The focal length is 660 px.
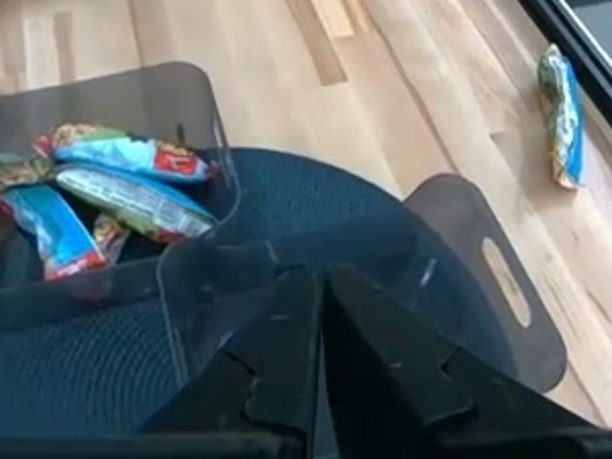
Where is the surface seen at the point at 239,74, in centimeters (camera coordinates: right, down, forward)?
(-5.7, -13.2, 55.6)

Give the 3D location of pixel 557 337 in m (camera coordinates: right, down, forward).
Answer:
(0.128, 0.055, 0.353)

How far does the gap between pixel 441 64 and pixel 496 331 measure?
10.19 inches

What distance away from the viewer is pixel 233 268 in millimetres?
425

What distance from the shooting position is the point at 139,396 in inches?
16.15

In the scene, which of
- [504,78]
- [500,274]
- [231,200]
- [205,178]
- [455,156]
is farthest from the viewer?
[504,78]

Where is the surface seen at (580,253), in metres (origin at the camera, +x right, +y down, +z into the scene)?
(0.190, 0.016, 0.476)

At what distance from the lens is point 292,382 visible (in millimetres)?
68

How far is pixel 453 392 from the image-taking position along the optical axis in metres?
0.07

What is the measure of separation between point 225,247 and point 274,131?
0.15m

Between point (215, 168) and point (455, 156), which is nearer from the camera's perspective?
point (215, 168)

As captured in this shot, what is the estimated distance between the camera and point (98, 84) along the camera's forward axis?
44.2cm

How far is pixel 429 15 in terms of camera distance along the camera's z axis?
1.969ft

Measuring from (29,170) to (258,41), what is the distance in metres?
0.23

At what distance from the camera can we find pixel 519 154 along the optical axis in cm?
52.0

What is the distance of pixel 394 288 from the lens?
0.45 m

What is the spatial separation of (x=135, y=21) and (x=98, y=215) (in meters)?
0.23

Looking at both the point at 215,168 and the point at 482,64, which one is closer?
the point at 215,168

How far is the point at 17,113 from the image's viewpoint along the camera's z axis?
440 mm

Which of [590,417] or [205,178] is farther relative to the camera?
[205,178]

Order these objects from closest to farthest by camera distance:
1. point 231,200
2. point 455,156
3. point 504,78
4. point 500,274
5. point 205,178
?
point 500,274, point 231,200, point 205,178, point 455,156, point 504,78

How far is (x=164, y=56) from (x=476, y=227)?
31.2 centimetres

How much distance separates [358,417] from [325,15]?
0.56 meters
